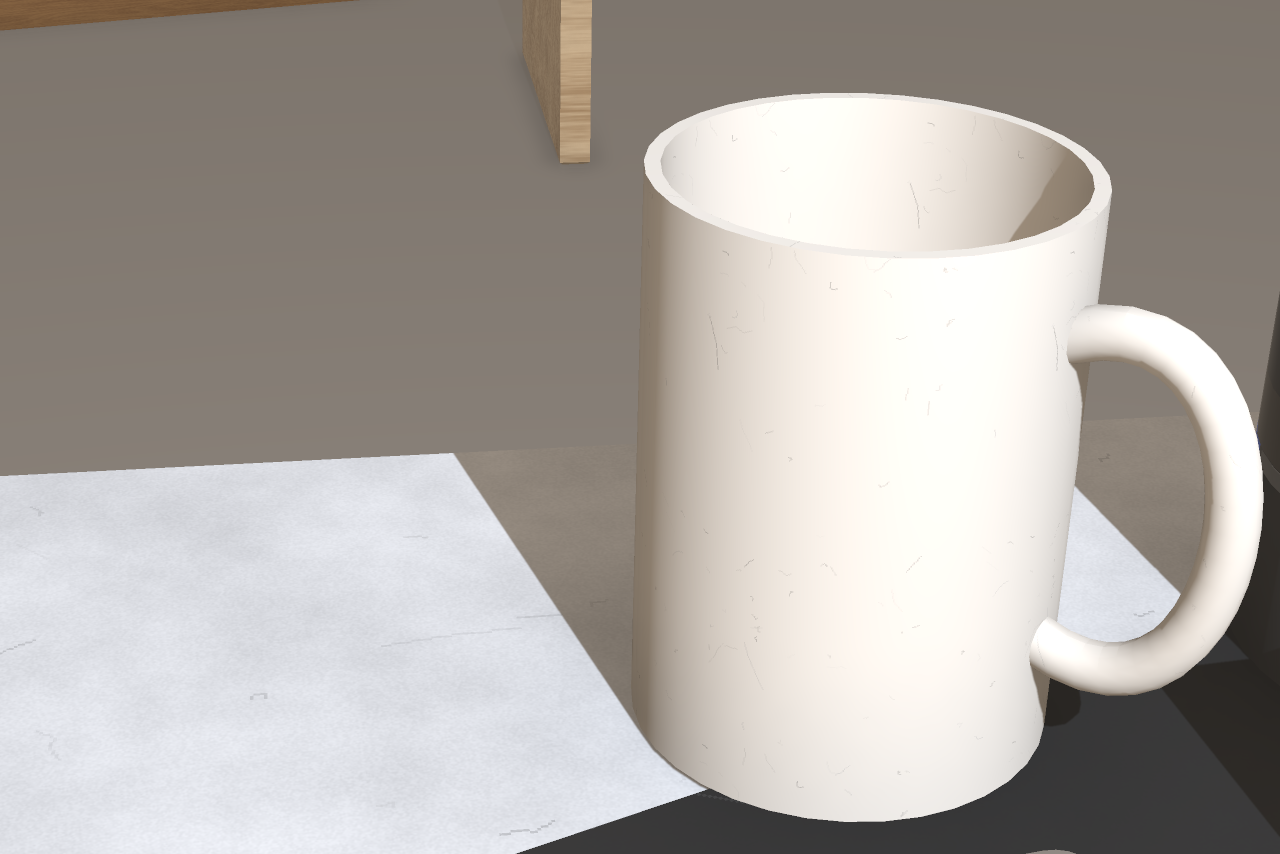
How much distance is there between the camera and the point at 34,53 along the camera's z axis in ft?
11.397

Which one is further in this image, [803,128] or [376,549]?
[376,549]

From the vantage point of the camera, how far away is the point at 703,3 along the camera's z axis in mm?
3797

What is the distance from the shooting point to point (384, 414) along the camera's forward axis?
239.4cm

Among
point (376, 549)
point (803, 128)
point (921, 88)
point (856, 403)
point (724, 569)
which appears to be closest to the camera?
point (856, 403)

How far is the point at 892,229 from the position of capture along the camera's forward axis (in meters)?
0.445

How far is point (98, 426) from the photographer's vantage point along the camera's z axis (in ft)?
7.726

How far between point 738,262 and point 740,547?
5.4 cm

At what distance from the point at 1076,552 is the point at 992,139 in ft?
0.394

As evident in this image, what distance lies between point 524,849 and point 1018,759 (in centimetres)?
9.7

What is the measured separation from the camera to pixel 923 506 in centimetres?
38.4

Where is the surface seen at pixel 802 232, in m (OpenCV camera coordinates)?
(0.033, -0.039, 0.445)

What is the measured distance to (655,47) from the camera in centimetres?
357.1

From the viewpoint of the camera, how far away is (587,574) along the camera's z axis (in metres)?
0.493

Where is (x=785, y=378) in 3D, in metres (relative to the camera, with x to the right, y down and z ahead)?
(0.025, -0.008, 0.376)

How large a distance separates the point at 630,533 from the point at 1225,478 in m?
0.167

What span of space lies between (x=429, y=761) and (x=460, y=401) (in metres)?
2.005

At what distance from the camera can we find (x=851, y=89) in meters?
3.405

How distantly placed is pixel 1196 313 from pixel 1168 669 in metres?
2.360

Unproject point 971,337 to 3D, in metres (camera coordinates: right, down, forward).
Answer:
(0.055, -0.015, 0.370)

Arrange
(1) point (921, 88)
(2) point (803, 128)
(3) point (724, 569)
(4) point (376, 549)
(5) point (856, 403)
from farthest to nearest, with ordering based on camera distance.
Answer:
1. (1) point (921, 88)
2. (4) point (376, 549)
3. (2) point (803, 128)
4. (3) point (724, 569)
5. (5) point (856, 403)

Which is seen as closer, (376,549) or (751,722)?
(751,722)
